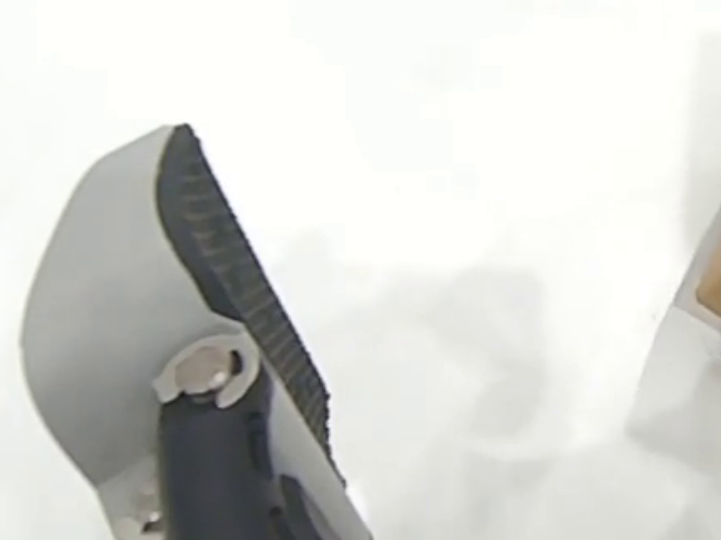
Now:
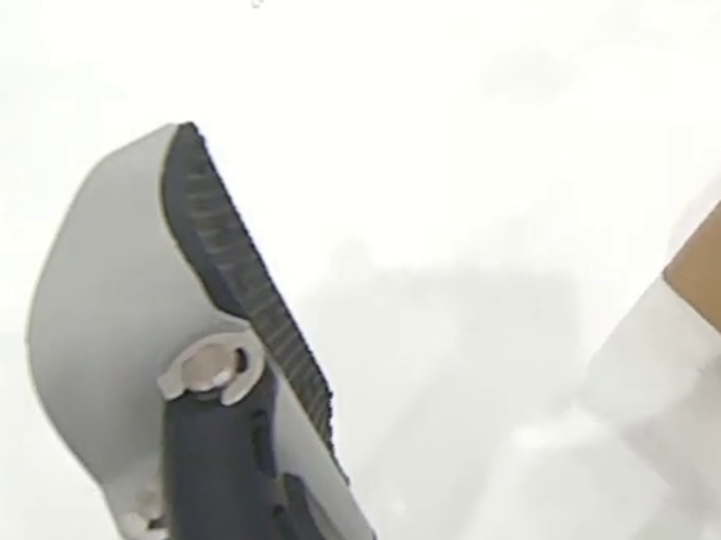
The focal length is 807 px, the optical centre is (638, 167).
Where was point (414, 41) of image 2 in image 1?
[373, 18]
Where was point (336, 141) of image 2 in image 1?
[292, 130]
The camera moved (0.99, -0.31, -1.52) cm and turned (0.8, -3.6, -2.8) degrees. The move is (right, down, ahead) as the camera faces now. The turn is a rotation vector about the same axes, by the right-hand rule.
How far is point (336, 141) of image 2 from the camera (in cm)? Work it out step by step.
In image 1: (292, 130)
Lens distortion: small
Corrected for the turn = (292, 130) rotated by (-0.8, 3.6, 2.8) degrees = (353, 127)
Shift in x = 353 − 336 = 17 px
Pixels from centre = 353 − 638 = -285 px
Depth = (focal length × move right − pixels from centre × move ahead) / shift = (807 × 0.99 − (-285) × (-1.52)) / 17 = (798.93 − 433.2) / 17 = 365.73 / 17 = 21.5 cm
